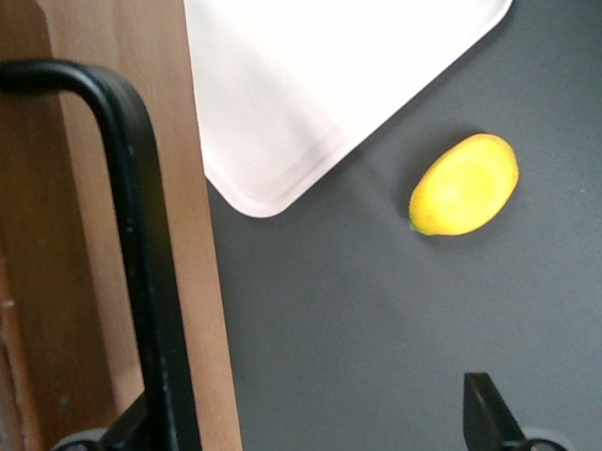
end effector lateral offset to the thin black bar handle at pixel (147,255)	3.6 centimetres left
